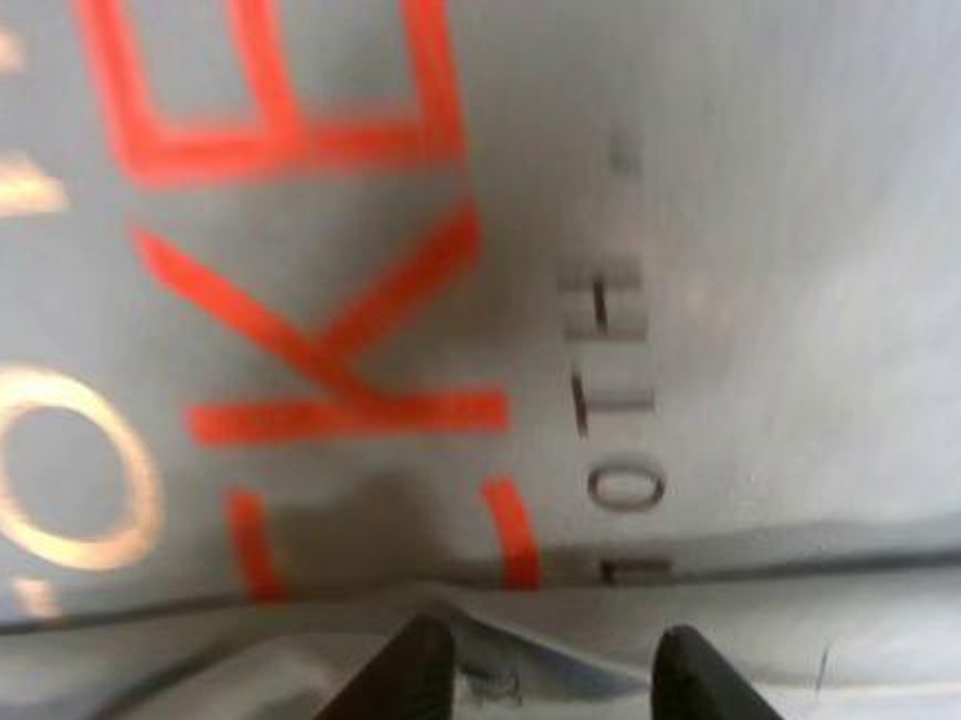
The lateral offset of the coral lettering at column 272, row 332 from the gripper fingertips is 49 mm to the left.
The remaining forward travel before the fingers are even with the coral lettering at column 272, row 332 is 46 mm.
